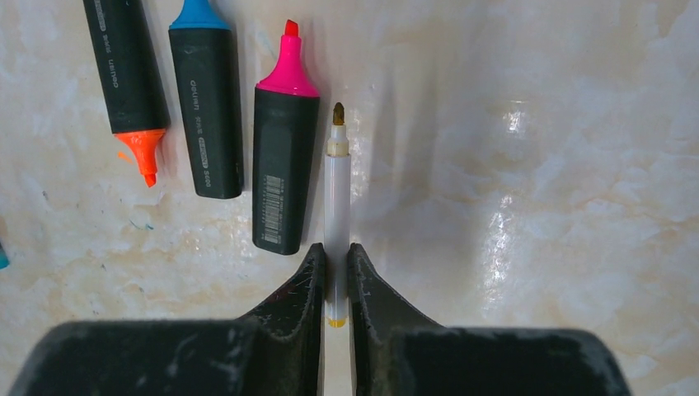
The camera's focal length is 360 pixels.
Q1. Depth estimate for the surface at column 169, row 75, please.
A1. around 0.169 m

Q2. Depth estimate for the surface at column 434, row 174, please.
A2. around 0.148 m

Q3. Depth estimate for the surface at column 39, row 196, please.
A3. around 0.221 m

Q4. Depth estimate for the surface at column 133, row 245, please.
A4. around 0.210 m

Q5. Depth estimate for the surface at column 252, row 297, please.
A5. around 0.195 m

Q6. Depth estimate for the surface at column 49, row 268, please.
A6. around 0.240 m

